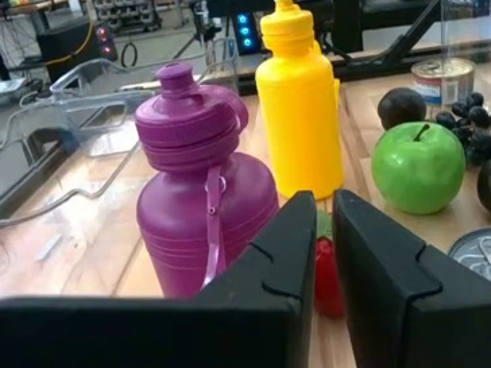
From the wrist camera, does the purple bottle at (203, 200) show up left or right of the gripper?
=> Left.
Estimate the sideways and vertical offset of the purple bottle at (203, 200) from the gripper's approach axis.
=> Left by 47 mm, down by 42 mm.
